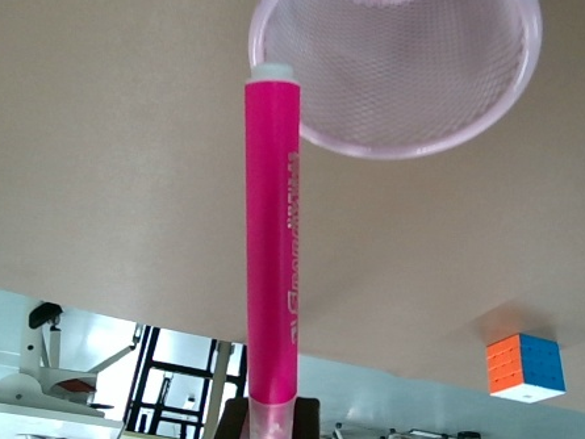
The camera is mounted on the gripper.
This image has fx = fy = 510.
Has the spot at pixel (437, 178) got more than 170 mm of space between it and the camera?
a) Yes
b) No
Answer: a
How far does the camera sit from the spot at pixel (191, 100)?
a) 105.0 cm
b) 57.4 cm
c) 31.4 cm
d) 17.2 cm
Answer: c
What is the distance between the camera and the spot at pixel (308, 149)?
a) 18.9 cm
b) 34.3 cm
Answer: b
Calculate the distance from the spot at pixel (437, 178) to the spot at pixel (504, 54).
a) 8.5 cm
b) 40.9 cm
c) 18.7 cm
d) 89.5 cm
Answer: c
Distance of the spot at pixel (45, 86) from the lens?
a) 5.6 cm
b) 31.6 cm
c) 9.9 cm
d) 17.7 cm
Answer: b
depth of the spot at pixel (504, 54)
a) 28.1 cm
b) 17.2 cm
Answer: b
